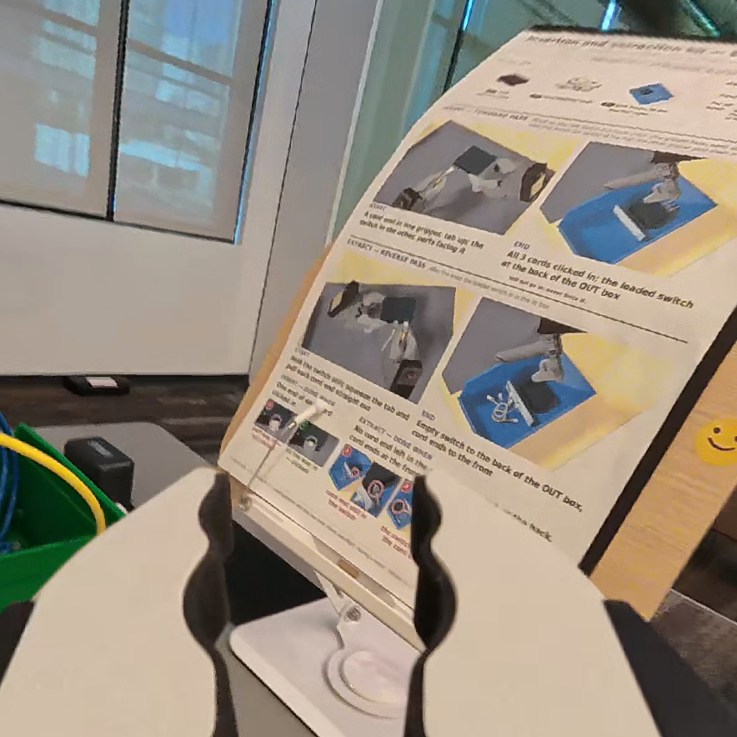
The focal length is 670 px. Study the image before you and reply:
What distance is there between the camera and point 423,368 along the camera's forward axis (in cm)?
46.0

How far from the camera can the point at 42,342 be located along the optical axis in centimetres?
307.7

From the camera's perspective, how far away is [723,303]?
0.373m

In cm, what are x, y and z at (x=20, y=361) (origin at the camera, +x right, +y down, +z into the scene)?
(-157.1, -1.0, 301.5)

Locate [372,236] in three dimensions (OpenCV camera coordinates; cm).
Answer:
(0.2, -9.0, 52.8)

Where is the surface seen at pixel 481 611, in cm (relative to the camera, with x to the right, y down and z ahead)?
(1.6, 3.3, 8.8)

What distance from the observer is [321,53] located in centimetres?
363.0

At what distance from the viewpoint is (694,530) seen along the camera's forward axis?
13.38 inches

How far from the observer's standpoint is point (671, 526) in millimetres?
345

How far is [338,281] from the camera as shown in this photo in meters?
0.531

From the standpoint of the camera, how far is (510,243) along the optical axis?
0.462m

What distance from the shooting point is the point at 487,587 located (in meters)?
0.092
